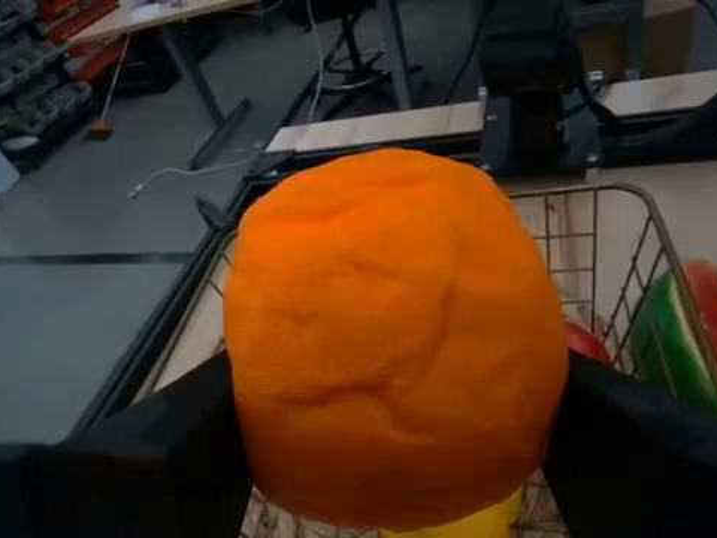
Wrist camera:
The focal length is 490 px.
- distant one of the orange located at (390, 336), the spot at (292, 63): The spot at (292, 63)
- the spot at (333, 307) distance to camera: 0.07 m
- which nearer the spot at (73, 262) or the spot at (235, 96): The spot at (73, 262)
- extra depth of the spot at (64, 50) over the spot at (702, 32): 1.10 m
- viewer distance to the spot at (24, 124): 3.32 m
